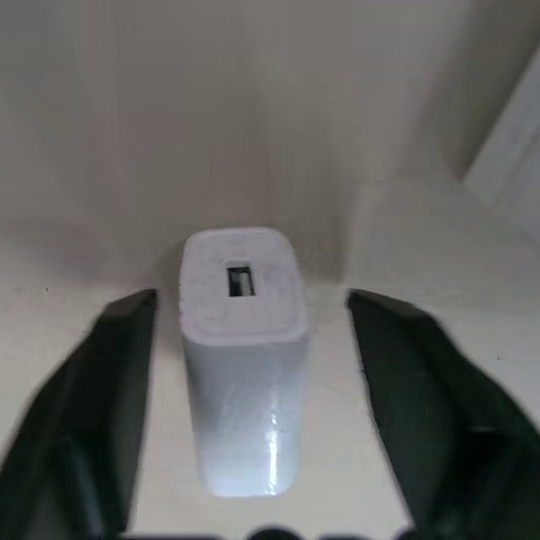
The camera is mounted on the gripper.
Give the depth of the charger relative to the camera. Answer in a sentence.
The depth is 8.0 cm.
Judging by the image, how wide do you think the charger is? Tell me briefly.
Around 2.3 cm, I'd say.
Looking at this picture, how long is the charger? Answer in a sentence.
My estimate is 6.3 cm.
